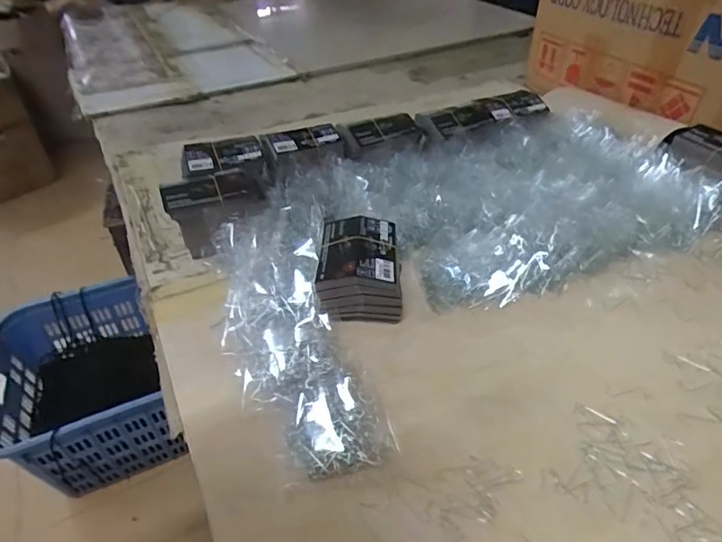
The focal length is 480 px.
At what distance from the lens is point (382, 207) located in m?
0.571

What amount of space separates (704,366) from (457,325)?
0.738ft

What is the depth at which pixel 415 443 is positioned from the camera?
15.24 inches

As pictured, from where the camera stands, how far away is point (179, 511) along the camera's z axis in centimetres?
105.5

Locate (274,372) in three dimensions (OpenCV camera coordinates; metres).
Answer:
(-0.078, 0.091, 0.432)

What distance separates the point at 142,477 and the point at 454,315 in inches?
37.52

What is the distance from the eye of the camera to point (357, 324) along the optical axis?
1.602 feet

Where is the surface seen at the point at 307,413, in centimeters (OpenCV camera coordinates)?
(-4.4, 11.7, 39.6)

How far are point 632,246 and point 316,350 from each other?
365 millimetres

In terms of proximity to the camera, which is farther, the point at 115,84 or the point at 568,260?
the point at 115,84

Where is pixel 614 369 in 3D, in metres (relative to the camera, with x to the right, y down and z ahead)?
(0.233, 0.090, 0.445)

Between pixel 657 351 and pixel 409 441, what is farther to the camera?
pixel 657 351

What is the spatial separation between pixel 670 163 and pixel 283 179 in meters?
0.499

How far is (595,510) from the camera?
346 mm

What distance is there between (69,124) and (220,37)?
0.892 meters

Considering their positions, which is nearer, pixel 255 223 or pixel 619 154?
pixel 255 223

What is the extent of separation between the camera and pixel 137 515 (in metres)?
1.055

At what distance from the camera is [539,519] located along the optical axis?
0.341 metres

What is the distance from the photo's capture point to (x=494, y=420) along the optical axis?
40.5cm

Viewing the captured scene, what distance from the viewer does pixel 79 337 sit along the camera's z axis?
4.045 feet

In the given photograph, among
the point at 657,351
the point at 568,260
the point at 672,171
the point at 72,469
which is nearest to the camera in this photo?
the point at 657,351

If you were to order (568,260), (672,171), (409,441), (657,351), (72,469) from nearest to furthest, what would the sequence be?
1. (409,441)
2. (657,351)
3. (568,260)
4. (672,171)
5. (72,469)

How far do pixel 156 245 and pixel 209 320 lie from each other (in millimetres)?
161
